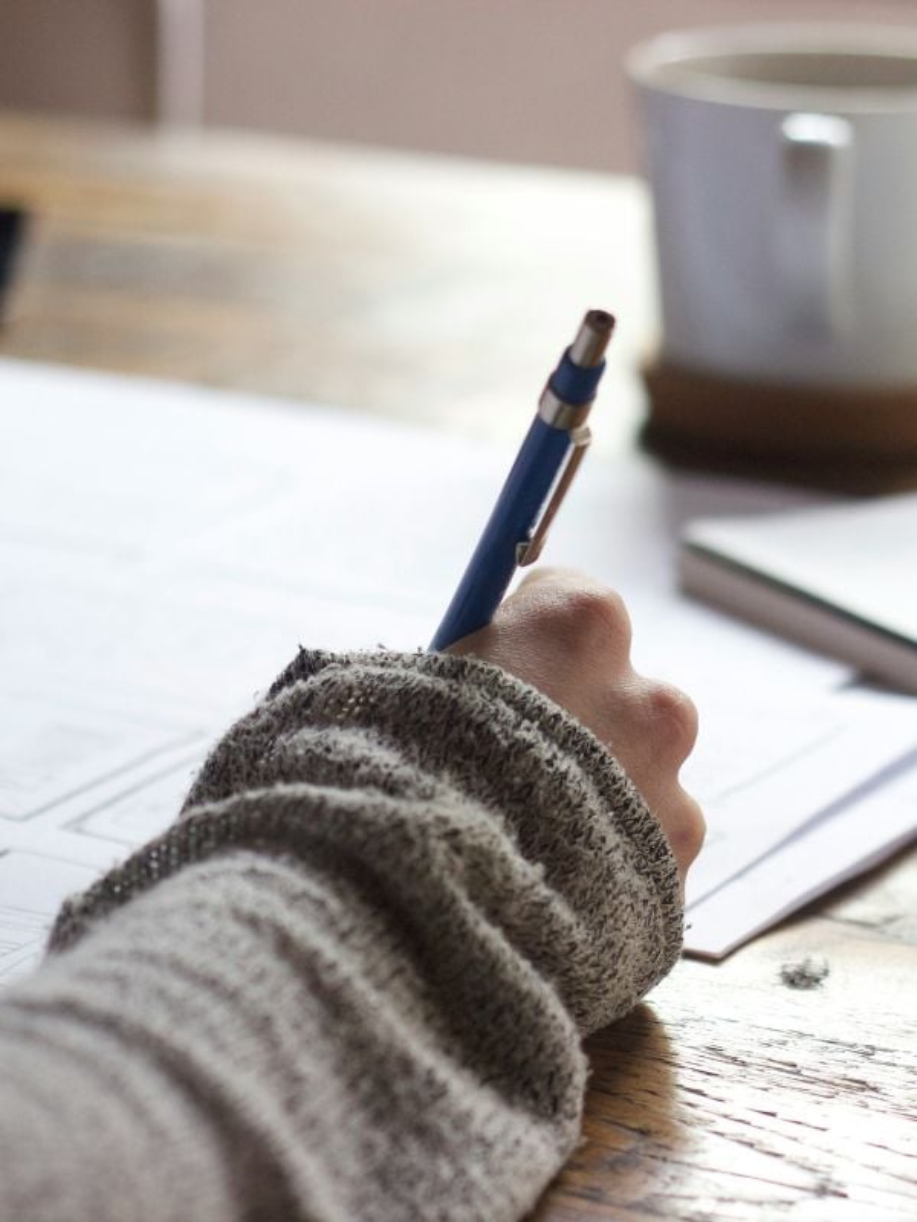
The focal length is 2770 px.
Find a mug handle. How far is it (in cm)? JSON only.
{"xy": [815, 222], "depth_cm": 95.0}
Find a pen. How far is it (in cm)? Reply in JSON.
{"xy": [534, 481], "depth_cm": 60.1}
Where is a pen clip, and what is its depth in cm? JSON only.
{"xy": [557, 498], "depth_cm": 60.6}
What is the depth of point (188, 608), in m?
0.81
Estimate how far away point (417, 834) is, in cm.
52.6
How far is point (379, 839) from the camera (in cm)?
52.4
